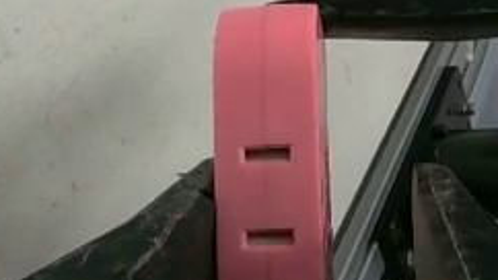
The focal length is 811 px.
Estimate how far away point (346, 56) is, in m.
0.446
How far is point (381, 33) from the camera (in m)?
0.163
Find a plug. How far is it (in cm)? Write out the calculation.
Position in the image: (272, 194)
Edge pixels: (217, 202), (330, 198)
Apparent span = sqrt((330 - 217)^2 + (202 - 198)^2) = 113 px
True span: about 1.8 cm
Distance = focal length * true span / apparent span = 811 * 1.8 / 113 = 12.9 cm
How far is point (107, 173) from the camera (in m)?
0.257
